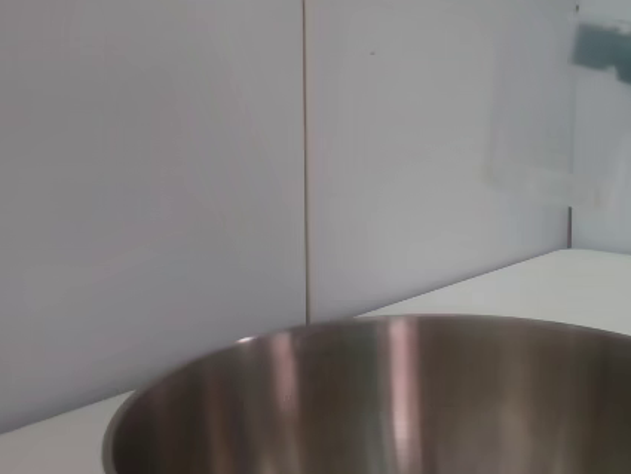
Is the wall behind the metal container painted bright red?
No, it's pale grey or white.

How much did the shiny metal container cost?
I can't tell its price from the photo.

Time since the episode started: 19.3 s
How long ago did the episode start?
The episode started 19.3 seconds ago.

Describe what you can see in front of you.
A shiny, round metal container with a wide open rim stands on a white surface. Behind it are pale, smooth wall panels with a thin vertical seam between them. At the upper right is a blurry, translucent shape with a dark teal patch.

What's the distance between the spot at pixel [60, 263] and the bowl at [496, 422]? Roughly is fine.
Approximately 11 in

